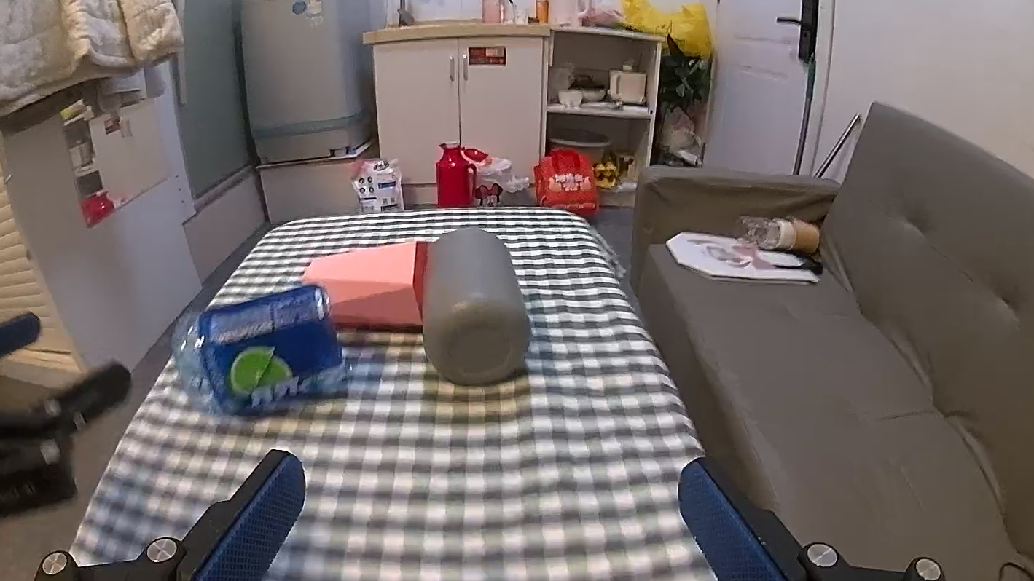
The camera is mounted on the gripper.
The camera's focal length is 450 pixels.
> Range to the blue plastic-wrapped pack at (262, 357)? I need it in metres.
Depth: 0.247 m.
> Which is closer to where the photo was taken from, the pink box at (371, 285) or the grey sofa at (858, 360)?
That would be the pink box.
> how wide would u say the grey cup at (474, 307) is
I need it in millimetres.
Around 66 mm, I'd say.
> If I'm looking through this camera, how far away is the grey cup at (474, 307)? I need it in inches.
I'd estimate 10.5 in.
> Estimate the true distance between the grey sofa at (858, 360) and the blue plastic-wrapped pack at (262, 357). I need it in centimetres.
About 88.1 cm.
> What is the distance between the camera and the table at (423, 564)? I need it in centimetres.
Depth: 19.5 cm.
